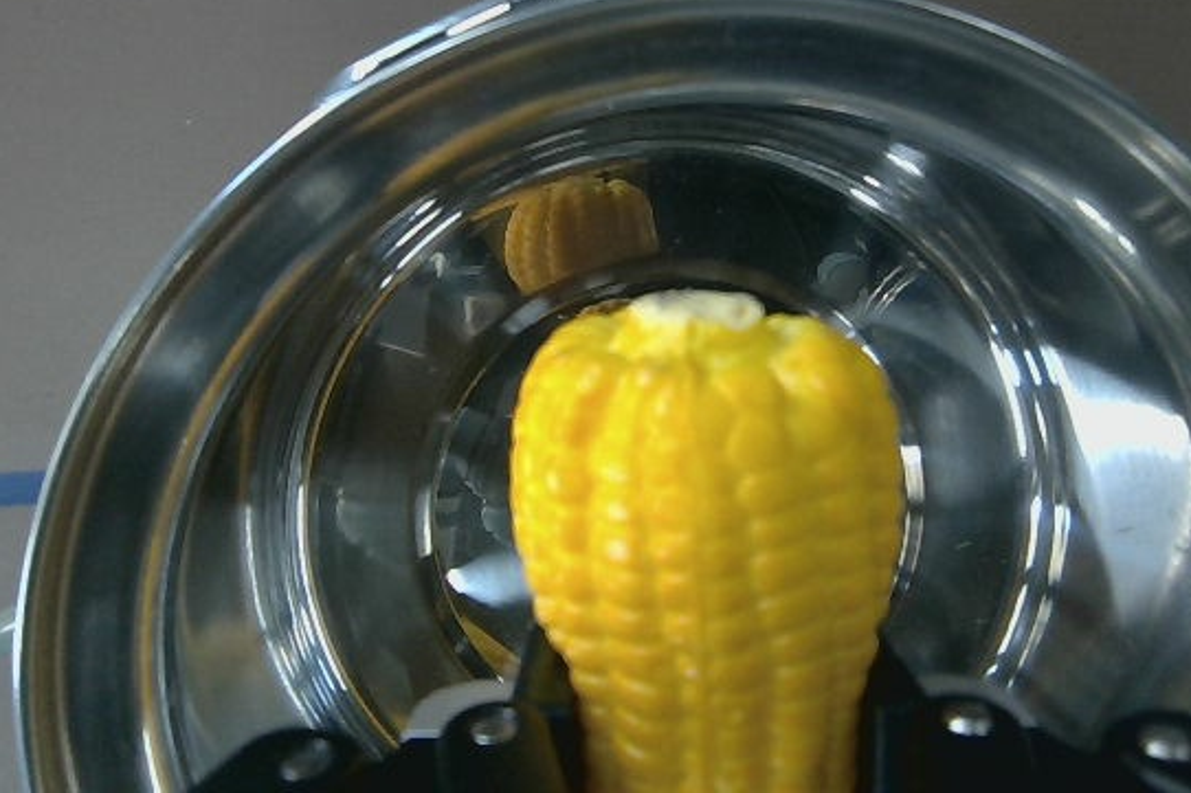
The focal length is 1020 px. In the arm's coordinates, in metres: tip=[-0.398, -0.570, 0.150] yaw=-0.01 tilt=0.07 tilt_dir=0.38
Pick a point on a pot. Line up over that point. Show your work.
Pot: at (297, 596)
Spot straight below the gripper: (693, 634)
Offset right in the image ≈ -0.076 m
Offset up in the image ≈ -0.015 m (measured parallel to the ground, though from here the point appears above the landing spot)
Image right, in the arm's axes = (cos(yaw), sin(yaw)) = (cos(-0.01), sin(-0.01)) = (1.000, -0.010)
Image up, in the arm's axes = (-sin(yaw), cos(yaw)) = (0.010, 1.000)
Move = offset right * image right + offset up * image up = -0.076 * (1.000, -0.010) + (-0.015) * (0.010, 1.000) = (-0.076, -0.014) m
Goal = tip + move = (-0.398, -0.570) + (-0.076, -0.014) = (-0.474, -0.584) m
Distance to move = sqrt((-0.076)^2 + (-0.014)^2) = 0.077 m
Lined up already (within 0.02 m)? 0.077 >= 0.02, so no
